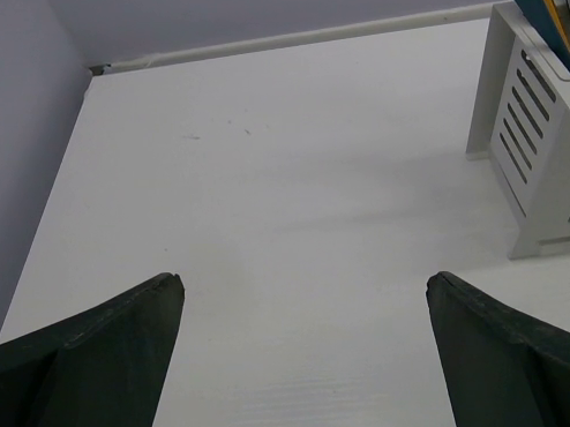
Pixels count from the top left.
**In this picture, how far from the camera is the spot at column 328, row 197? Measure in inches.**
14.4in.

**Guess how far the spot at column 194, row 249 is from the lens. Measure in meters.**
0.355m.

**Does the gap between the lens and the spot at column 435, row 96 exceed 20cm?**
Yes.

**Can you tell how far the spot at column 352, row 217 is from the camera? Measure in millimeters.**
348mm.

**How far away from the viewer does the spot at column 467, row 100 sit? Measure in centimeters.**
40.9cm.

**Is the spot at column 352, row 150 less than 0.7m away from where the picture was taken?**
Yes.

